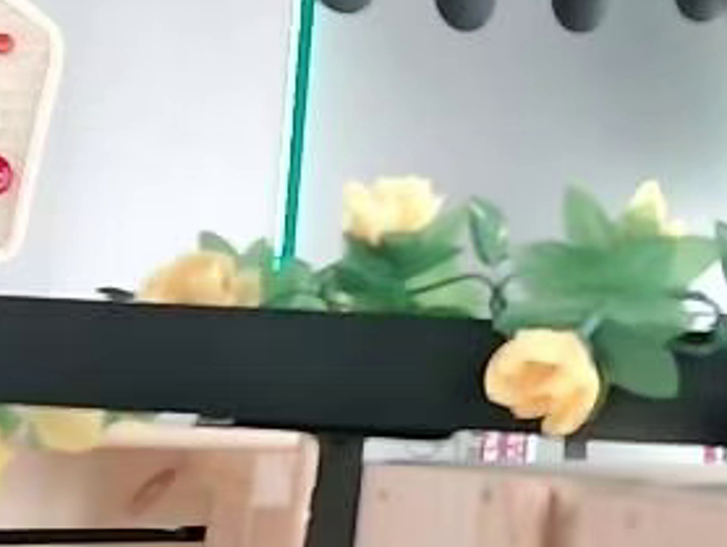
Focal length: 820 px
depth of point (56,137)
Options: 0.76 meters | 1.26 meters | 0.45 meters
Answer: 1.26 meters
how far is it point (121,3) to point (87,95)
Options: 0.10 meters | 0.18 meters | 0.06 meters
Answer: 0.18 meters
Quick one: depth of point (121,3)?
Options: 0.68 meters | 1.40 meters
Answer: 1.40 meters
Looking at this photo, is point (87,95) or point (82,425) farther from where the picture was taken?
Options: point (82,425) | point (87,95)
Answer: point (87,95)
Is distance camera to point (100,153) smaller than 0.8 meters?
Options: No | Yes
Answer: No
